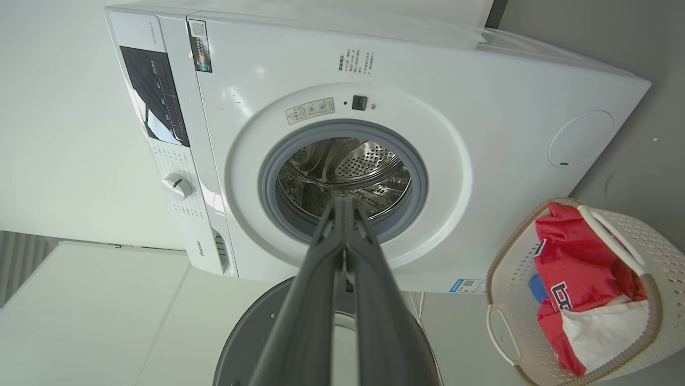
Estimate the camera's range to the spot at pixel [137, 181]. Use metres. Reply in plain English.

From the lens, the spot at pixel [137, 181] is about 1.295 m away.

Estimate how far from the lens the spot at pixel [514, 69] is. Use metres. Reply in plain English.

Relative to the camera, the spot at pixel [514, 69] sits at a depth of 0.373 m.

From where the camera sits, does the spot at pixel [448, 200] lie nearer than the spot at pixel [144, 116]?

Nope

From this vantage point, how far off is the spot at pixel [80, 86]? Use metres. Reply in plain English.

Measured from the camera, the spot at pixel [80, 86] is 1.008 m away.

